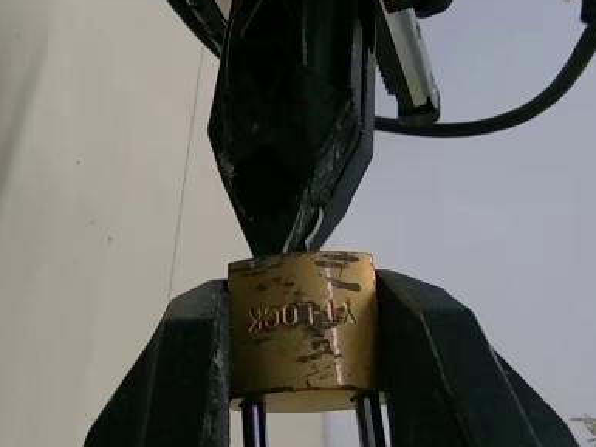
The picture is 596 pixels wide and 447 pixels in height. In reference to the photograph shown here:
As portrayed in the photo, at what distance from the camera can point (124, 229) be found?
1.131 feet

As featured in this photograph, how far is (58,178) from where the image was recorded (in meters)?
0.292

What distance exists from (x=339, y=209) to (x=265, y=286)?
0.026 meters

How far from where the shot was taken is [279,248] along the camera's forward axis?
0.107 metres

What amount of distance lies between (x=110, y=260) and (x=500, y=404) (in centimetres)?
28.6

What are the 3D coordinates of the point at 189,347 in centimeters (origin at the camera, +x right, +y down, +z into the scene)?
(-1.3, 1.5, 7.4)

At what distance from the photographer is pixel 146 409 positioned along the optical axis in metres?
0.066

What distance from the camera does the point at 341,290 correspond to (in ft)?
0.307

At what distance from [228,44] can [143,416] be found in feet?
0.248

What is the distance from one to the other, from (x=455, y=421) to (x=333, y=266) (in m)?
0.035

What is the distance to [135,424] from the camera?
0.212 ft

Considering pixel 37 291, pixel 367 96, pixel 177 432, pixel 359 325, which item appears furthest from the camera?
pixel 37 291

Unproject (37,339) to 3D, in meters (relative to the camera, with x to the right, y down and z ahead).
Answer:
(-0.113, 0.051, 0.255)

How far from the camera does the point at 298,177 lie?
107mm

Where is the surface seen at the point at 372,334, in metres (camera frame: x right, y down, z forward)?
(0.011, 0.017, 0.092)

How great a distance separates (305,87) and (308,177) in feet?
0.052

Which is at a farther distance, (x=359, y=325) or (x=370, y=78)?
(x=370, y=78)

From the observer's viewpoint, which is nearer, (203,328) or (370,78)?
(203,328)

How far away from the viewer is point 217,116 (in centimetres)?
11.1

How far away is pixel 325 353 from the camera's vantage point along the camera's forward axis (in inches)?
3.55

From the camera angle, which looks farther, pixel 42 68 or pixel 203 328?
pixel 42 68

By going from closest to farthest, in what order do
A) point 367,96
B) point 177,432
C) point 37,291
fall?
point 177,432, point 367,96, point 37,291
